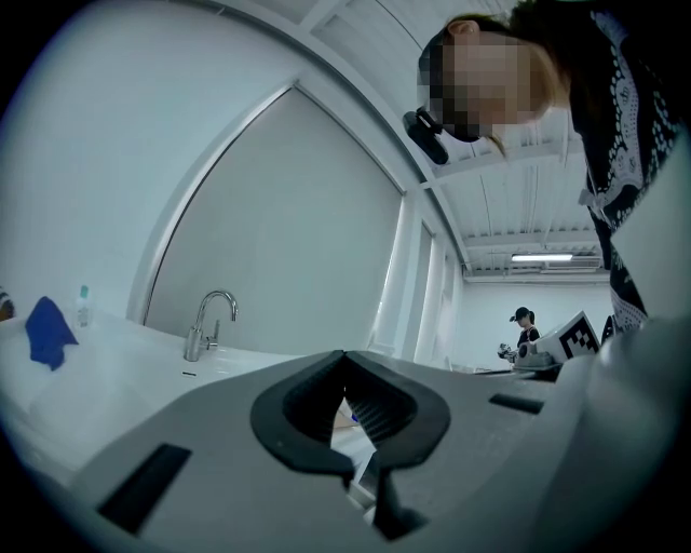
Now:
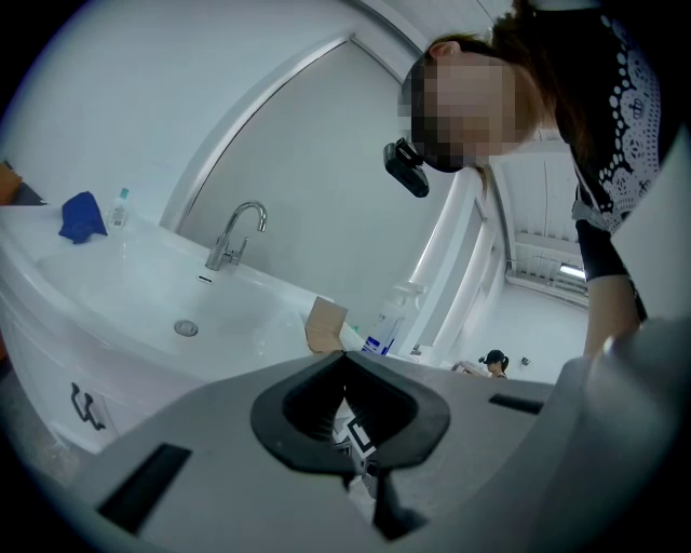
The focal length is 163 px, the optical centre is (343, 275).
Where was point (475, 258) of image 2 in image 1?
[432, 270]
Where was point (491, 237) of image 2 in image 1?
[443, 248]
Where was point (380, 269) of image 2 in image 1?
[349, 308]
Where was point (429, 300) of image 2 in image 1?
[400, 324]
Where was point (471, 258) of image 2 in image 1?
[429, 271]
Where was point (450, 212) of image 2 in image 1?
[402, 238]
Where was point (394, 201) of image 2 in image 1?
[351, 242]
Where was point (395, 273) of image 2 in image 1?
[364, 307]
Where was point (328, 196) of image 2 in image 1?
[289, 253]
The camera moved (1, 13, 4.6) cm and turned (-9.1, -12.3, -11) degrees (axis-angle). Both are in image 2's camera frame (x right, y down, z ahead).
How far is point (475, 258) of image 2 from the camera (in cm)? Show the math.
Same point in image 1: (432, 270)
Lens distortion: too large to triangulate
Depth by eye ≈ 188.7 cm
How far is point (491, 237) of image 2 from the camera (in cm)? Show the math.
Same point in image 1: (443, 248)
Lens distortion: too large to triangulate
Depth by eye ≈ 180.4 cm
